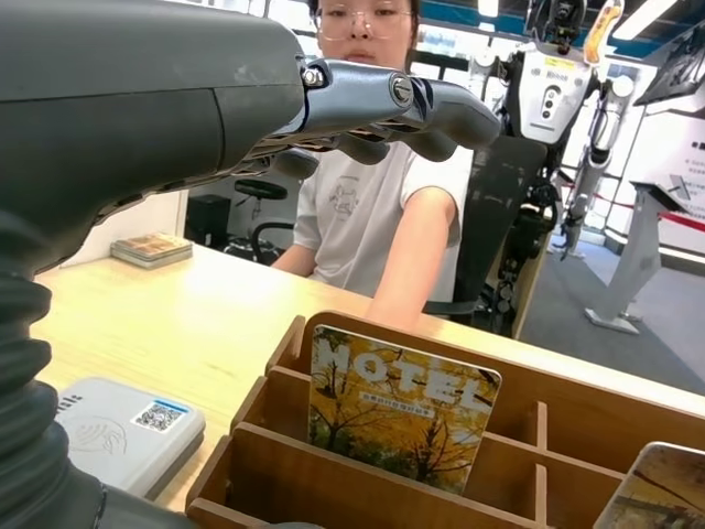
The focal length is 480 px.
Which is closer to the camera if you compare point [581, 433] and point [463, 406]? Point [463, 406].
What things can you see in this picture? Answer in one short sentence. I can see a robot hand, a seated person in glasses, a wooden organizer with cards, a white device with a QR code, a stack of cards and a robot in the background.
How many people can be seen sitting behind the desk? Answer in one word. One
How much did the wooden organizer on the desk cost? Can't tell from the photo.
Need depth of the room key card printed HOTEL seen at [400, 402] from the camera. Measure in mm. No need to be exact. ~140 mm.
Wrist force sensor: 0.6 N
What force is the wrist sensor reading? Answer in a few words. 0.6 N
